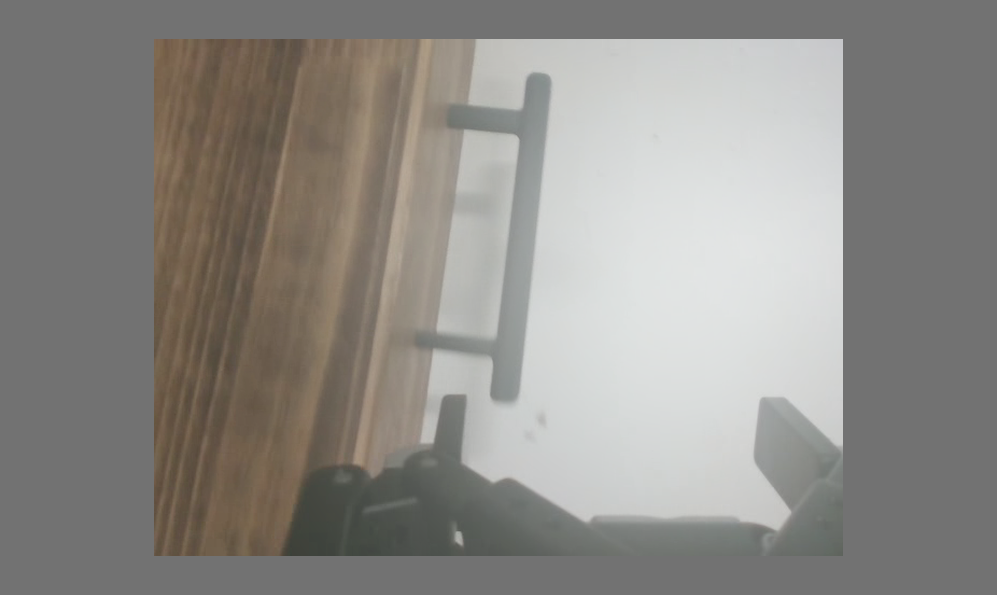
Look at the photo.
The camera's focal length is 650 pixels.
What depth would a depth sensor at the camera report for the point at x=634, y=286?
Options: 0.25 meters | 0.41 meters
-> 0.41 meters
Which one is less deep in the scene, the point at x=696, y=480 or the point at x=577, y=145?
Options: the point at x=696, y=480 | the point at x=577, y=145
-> the point at x=696, y=480
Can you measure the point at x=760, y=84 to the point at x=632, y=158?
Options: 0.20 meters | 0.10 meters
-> 0.10 meters
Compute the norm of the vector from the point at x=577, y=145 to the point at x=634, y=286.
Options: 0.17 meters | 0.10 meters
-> 0.10 meters
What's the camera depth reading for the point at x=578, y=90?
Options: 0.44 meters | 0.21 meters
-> 0.44 meters
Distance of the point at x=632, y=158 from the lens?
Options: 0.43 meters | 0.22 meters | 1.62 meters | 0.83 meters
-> 0.43 meters
